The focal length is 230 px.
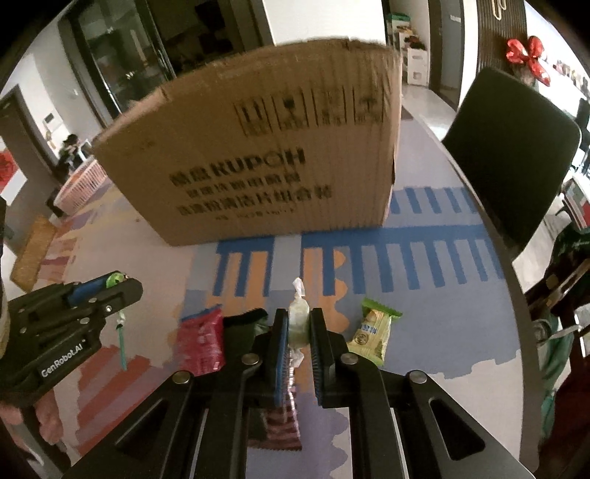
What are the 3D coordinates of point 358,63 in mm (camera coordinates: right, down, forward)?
(29, -93, 80)

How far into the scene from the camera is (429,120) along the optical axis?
165.8 cm

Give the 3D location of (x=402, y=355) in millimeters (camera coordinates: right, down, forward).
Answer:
(74, 73, 139)

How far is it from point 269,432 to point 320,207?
0.172 metres

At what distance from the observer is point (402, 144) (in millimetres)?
267

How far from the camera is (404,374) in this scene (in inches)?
5.18

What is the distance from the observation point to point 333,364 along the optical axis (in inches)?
2.79

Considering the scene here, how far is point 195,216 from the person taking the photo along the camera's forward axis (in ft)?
0.613

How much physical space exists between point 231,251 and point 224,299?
0.051 meters

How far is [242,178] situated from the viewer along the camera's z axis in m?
0.151

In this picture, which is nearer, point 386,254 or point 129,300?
point 129,300

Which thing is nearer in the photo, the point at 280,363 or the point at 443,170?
the point at 280,363

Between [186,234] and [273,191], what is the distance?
0.112 m

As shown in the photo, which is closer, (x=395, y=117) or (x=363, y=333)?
(x=395, y=117)

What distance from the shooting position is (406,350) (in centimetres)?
14.0

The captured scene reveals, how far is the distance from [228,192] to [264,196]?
1.12 inches

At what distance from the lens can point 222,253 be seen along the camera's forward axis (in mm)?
218
